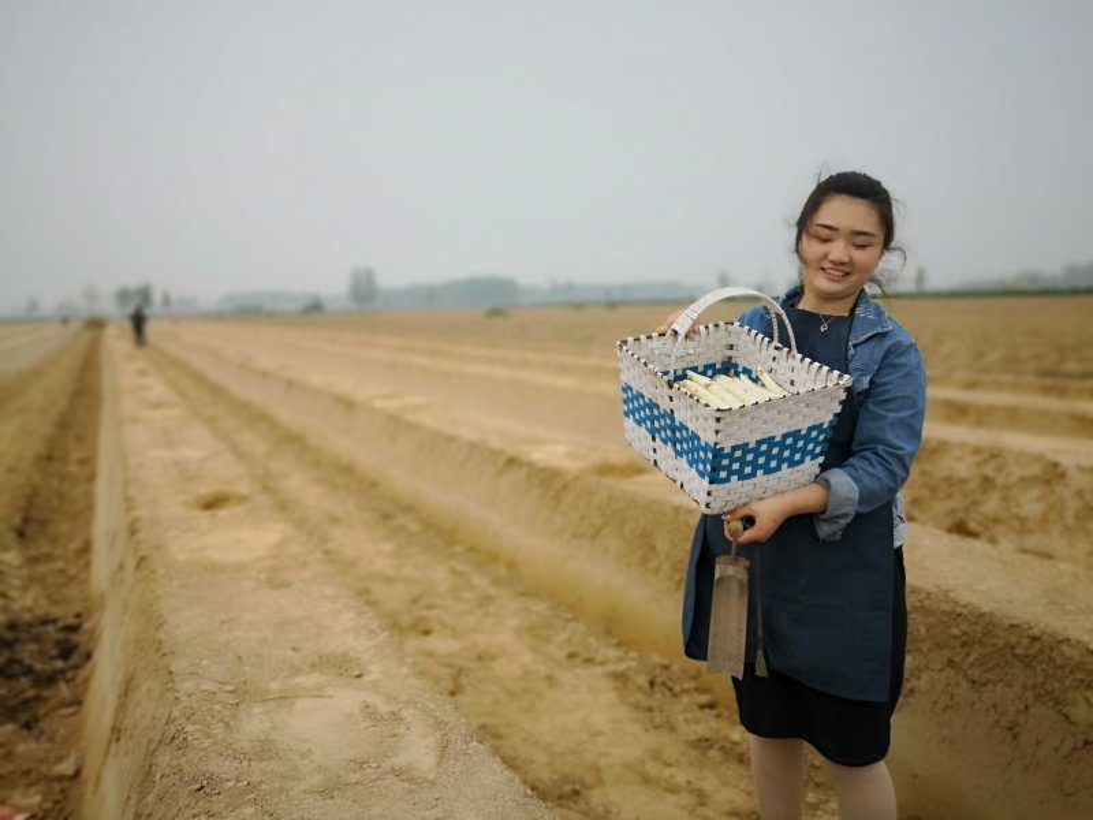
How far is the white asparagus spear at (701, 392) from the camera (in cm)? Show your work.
Endpoints: (679, 387), (732, 403)
Actual span ≈ 12.6 cm
Apparent span = √((732 - 679)² + (403 - 387)²) = 55 px
Focal length ≈ 700 px
Depth = focal length · actual span / apparent span = 700 · 12.6 / 55 = 160.4 cm
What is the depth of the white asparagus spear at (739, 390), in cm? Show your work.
Endpoints: (723, 374), (745, 405)
Actual span ≈ 8.9 cm
Apparent span = √((745 - 723)² + (405 - 374)²) = 38 px
Depth = focal length · actual span / apparent span = 700 · 8.9 / 38 = 163.9 cm
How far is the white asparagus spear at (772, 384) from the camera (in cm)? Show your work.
Endpoints: (756, 368), (785, 397)
Actual span ≈ 9.9 cm
Apparent span = √((785 - 756)² + (397 - 368)²) = 41 px
Depth = focal length · actual span / apparent span = 700 · 9.9 / 41 = 169.0 cm
